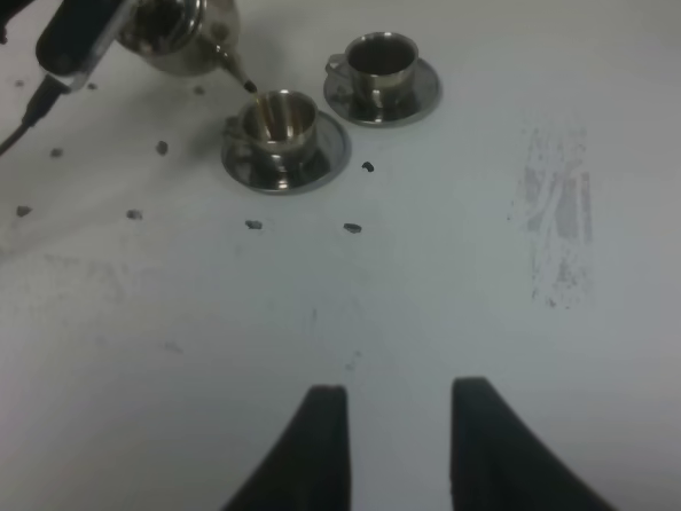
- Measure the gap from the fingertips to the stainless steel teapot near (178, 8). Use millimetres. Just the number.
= 354
